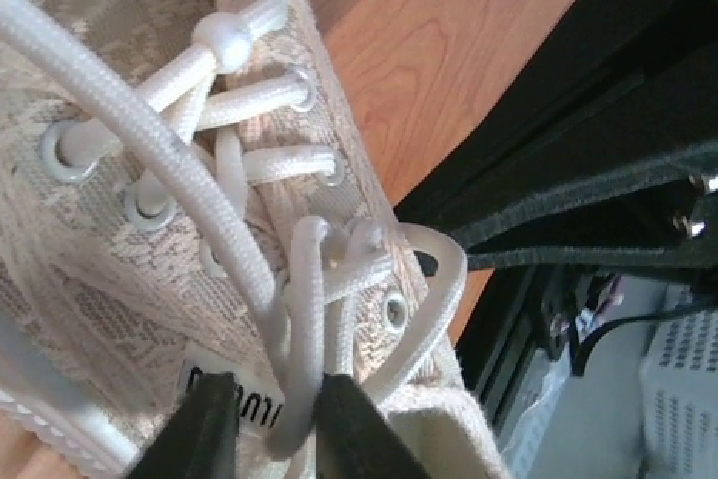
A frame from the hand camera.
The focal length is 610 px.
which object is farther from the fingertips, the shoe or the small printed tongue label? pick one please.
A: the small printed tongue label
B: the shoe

B

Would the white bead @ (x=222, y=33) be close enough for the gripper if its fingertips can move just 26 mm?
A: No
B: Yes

A

